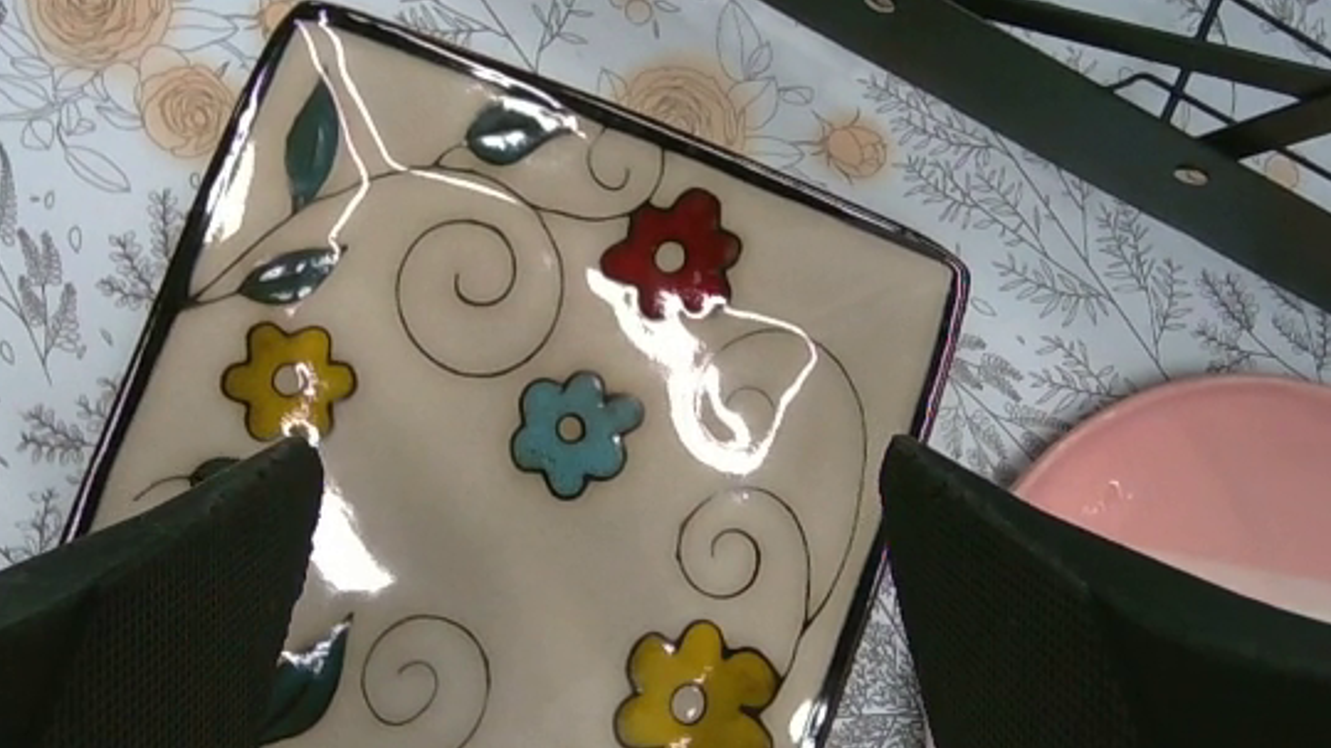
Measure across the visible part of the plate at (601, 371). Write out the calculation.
True span ≈ 21.3 cm
Edge pixels: (142, 350), (866, 615)
Span in pixels = √((866 − 142)² + (615 − 350)²) = 771 px
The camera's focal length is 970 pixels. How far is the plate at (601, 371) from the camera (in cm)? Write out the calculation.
Distance from the camera = focal length × true span ÷ span in pixels = 970 × 21.3 ÷ 771 = 26.8 cm
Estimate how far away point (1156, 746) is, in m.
0.072
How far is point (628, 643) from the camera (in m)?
0.276
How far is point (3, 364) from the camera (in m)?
0.270
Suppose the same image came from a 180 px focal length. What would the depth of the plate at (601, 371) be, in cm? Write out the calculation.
Distance from the camera = focal length × true span ÷ span in pixels = 180 × 21.3 ÷ 771 = 5.0 cm
